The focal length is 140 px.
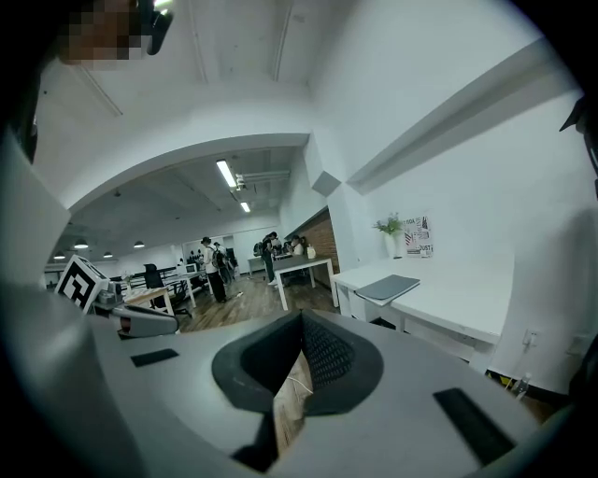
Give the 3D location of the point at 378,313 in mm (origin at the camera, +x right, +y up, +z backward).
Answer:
(786, -748, -1241)

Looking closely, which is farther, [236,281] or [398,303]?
[236,281]

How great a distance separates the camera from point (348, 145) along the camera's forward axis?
3.494 feet

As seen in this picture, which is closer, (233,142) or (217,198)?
(233,142)

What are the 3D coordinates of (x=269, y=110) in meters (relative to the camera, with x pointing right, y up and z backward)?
(-0.359, 1.449, -1.233)

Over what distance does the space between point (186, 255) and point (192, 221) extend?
127.5 cm

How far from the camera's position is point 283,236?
531.5cm

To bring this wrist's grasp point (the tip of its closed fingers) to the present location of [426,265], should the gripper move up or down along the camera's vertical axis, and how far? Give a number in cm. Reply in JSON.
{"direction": "down", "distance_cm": 8.0}

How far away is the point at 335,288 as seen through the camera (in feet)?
6.140

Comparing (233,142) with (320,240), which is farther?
(320,240)

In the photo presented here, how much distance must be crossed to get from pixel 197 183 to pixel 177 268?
2.400 m

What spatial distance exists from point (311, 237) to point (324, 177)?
6.191 feet

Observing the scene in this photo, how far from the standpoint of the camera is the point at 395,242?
3.045 feet

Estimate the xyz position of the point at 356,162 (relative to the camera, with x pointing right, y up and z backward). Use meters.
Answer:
(0.447, 0.629, -1.028)

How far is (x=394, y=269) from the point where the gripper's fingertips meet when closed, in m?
0.786

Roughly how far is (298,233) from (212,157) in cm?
303.2

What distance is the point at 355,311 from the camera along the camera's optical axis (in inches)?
53.71

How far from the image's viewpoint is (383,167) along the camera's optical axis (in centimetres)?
94.9

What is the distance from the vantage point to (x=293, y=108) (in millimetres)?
1299

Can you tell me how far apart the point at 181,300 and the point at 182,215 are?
3630mm

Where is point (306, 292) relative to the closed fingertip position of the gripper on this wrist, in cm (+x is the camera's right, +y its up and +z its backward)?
(11.2, -100.4, -261.3)

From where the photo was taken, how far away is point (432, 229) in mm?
672

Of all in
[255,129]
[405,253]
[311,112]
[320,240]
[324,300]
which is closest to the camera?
[405,253]

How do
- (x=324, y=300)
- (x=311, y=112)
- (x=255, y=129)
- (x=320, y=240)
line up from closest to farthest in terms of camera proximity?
(x=255, y=129) → (x=311, y=112) → (x=324, y=300) → (x=320, y=240)

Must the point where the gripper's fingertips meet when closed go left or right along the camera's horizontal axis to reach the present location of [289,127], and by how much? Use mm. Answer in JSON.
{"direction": "left", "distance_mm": 126}

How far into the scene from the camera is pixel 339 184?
1.301 metres

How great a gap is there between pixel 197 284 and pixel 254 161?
3.992 meters
